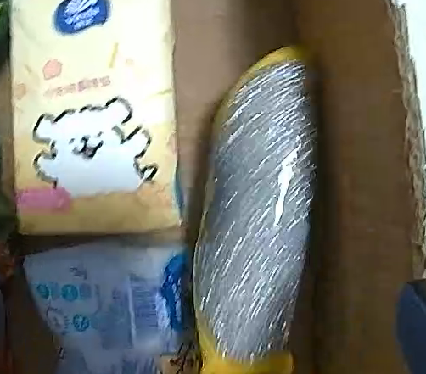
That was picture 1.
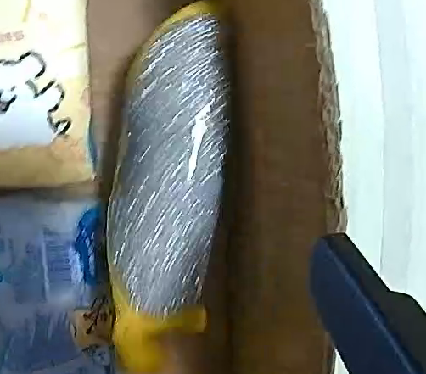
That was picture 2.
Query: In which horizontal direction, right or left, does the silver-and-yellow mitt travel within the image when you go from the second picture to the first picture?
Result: Right
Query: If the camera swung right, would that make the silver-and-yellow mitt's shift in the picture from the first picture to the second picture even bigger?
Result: Yes
